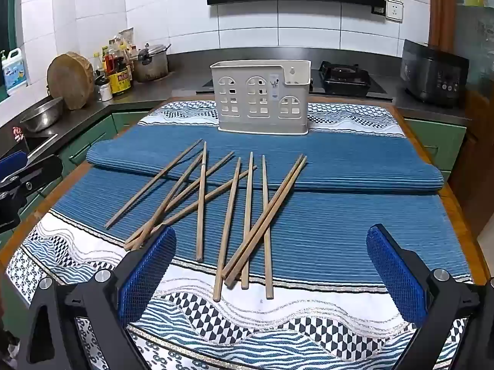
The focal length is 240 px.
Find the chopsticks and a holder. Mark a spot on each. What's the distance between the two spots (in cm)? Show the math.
Chopsticks: at (248, 206), depth ≈ 30.5 cm
Holder: at (260, 100), depth ≈ 44.4 cm
Difference across the image ≈ 17.8 cm
Depth difference = 44.4 - 30.5 = 13.9 cm
Total distance = √(difference across the image² + depth difference²) = √(17.8² + 13.9²) = 22.6 cm
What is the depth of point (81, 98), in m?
0.836
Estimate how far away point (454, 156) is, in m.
0.753
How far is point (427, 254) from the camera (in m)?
0.224
